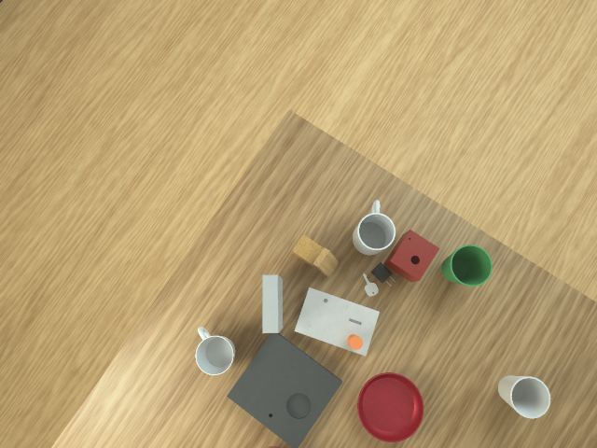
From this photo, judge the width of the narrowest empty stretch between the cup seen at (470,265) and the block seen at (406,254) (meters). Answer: 0.026
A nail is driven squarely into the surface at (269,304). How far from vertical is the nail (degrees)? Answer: 0
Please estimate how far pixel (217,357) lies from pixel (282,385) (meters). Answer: 0.152
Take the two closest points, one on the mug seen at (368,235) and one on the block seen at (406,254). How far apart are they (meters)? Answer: 0.019
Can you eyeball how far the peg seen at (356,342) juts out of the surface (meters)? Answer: 0.054
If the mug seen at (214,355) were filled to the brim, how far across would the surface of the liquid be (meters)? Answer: 0.075
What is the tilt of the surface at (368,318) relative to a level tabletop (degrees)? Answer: 0
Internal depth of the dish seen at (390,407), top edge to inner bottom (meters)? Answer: 0.027
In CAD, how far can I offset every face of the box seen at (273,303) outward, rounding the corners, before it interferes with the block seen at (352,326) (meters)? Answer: 0.026
